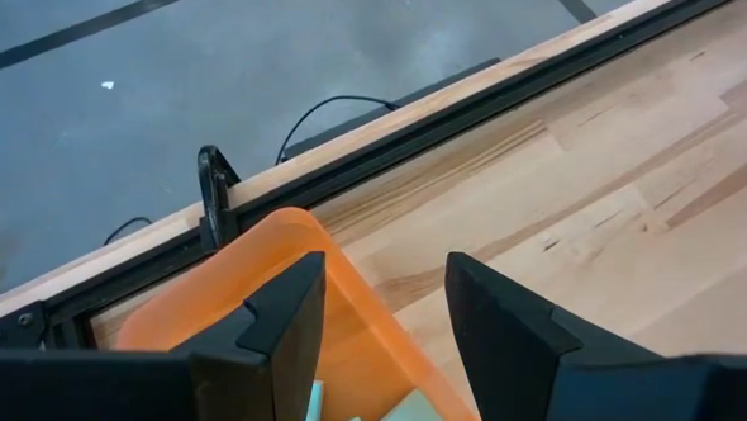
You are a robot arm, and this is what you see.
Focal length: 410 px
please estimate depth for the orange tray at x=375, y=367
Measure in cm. approximately 27.2 cm
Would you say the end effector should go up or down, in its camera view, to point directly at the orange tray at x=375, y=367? down
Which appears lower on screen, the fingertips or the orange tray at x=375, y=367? the orange tray at x=375, y=367
